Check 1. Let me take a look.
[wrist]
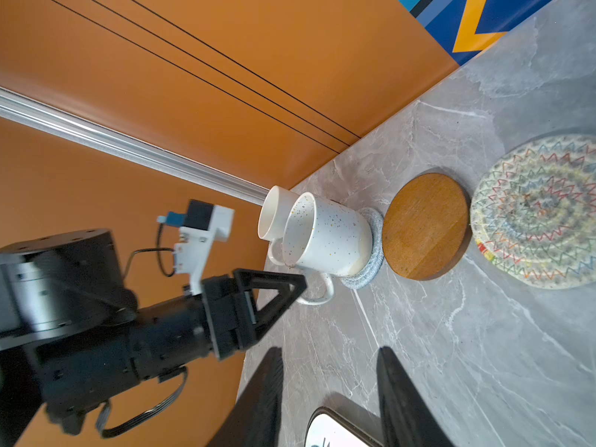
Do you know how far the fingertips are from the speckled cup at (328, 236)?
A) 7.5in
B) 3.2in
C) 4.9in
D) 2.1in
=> A
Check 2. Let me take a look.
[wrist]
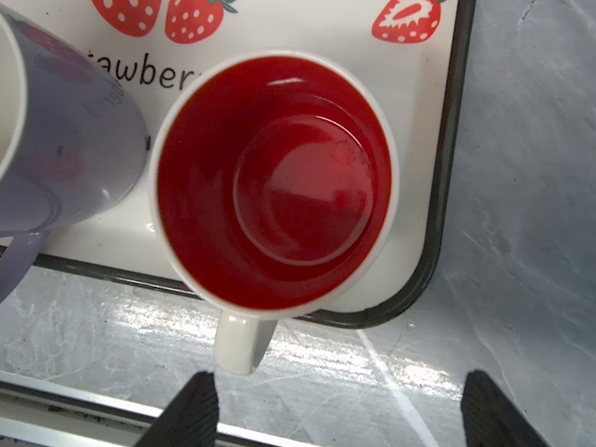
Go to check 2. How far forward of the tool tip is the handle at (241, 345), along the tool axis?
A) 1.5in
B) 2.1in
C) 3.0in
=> A
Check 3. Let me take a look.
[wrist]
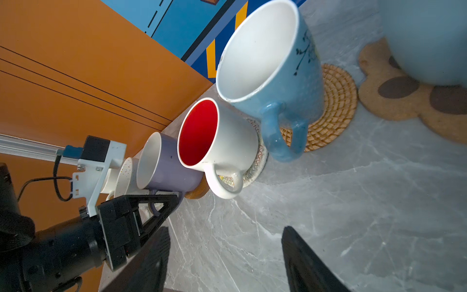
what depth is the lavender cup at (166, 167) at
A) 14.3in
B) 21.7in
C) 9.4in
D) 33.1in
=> C
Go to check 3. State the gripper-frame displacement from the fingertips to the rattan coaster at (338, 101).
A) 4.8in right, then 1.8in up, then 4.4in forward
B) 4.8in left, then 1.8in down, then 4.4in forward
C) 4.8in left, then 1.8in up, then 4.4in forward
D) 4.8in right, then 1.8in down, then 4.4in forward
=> A
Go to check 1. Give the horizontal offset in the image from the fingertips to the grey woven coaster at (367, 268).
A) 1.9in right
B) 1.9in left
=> A
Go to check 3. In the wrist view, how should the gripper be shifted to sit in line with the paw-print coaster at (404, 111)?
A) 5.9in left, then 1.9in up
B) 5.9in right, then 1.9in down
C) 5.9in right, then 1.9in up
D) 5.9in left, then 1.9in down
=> C
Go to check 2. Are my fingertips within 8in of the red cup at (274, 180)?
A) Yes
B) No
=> A
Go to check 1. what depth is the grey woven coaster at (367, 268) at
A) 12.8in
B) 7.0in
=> A
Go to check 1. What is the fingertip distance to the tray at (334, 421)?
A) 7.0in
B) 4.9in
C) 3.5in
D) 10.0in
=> D
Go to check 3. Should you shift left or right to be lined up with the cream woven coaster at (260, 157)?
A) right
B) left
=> A
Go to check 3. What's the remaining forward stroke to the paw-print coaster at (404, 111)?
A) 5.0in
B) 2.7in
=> B
